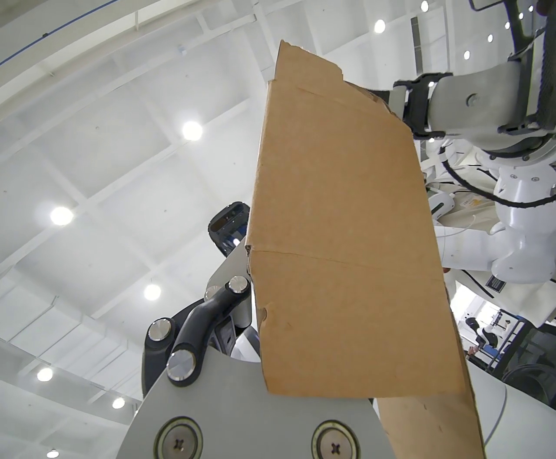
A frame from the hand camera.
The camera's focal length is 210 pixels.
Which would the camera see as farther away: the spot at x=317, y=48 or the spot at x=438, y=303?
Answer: the spot at x=317, y=48
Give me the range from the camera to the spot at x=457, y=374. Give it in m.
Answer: 0.07 meters
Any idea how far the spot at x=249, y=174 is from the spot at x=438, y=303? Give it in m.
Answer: 2.69 meters
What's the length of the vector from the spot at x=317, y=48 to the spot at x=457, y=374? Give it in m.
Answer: 3.16 meters
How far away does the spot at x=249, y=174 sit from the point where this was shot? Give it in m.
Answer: 2.67 meters
